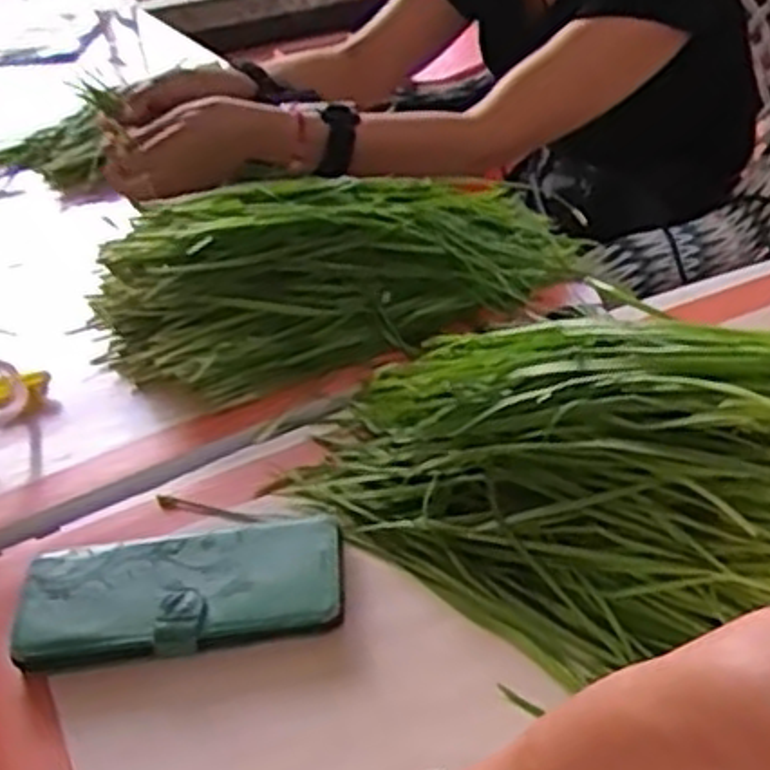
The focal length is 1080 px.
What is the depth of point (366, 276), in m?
0.754
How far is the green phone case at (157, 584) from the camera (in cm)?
56.5
